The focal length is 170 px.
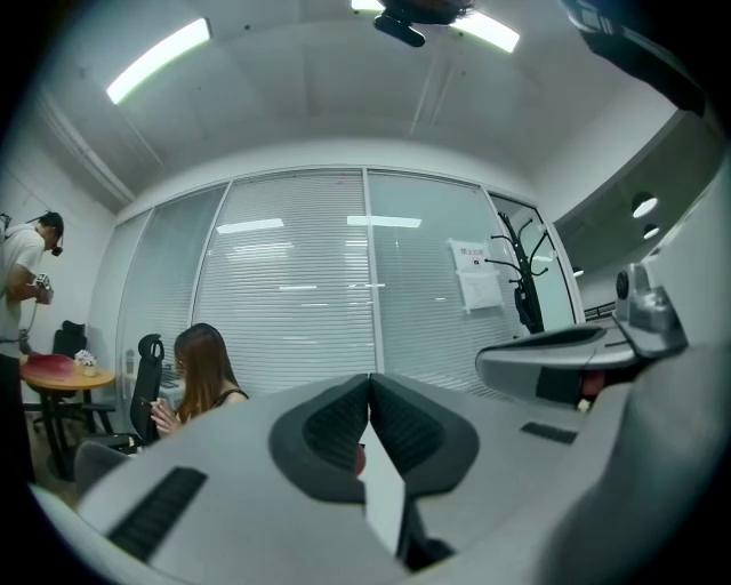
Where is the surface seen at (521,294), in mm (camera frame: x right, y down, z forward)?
(815, 19, 735)

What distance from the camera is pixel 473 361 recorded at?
2.748 feet

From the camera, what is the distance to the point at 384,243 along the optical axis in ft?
3.215

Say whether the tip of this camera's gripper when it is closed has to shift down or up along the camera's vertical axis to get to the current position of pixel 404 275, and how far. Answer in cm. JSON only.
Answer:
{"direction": "up", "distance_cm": 13.6}

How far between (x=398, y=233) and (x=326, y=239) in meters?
0.431

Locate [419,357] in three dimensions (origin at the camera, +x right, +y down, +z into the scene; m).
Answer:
(0.267, 0.339, 0.826)

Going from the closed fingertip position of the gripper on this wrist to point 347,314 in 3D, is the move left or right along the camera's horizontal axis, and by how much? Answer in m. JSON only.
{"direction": "left", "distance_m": 0.106}

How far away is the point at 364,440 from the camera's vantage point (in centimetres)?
53.0

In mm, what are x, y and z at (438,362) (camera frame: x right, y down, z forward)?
(368, 377, 824)

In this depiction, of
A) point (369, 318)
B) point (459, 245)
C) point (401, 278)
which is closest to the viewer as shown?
point (369, 318)

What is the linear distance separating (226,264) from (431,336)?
1239mm

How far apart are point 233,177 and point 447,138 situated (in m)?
2.149

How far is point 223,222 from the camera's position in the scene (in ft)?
3.056

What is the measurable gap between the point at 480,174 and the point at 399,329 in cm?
168.6

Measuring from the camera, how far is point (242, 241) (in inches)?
35.58

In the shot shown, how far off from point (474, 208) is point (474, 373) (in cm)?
118.6

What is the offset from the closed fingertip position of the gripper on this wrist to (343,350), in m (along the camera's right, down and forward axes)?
(-0.124, 0.233, 0.689)

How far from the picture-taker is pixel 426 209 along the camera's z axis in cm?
108.9

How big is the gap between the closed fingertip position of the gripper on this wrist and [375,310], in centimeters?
75.1

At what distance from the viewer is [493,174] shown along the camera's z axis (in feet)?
4.422

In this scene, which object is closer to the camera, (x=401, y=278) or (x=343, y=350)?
(x=343, y=350)

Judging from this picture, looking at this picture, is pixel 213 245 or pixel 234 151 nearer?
pixel 213 245

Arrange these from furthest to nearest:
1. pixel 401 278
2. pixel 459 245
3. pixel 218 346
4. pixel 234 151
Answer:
pixel 234 151
pixel 459 245
pixel 401 278
pixel 218 346

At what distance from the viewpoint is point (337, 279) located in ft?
2.930

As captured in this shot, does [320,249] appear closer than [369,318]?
No

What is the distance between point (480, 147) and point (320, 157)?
1.873 m

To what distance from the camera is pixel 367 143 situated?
125.5cm
